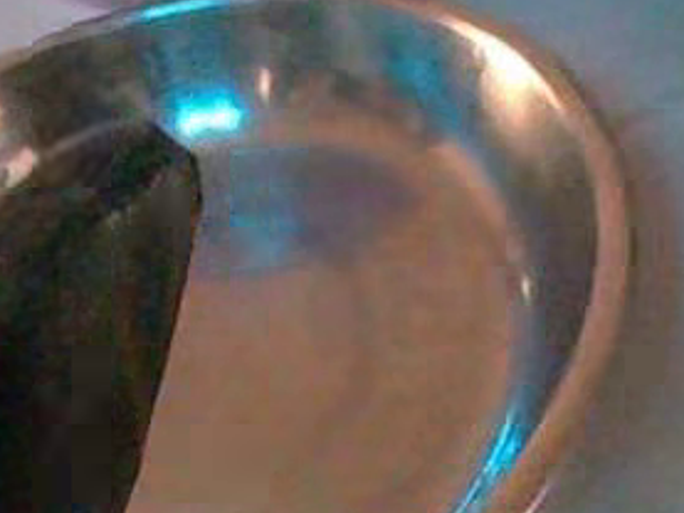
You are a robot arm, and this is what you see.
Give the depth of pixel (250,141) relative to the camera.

8.3 in

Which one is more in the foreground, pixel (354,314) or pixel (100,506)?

Pixel (100,506)

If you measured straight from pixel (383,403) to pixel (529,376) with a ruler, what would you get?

1.0 in

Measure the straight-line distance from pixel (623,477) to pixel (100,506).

3.5 in

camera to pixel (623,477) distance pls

5.7 in

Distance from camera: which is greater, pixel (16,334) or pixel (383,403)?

Pixel (383,403)

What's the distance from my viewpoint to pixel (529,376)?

6.1 in

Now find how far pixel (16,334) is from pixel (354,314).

4.4 in

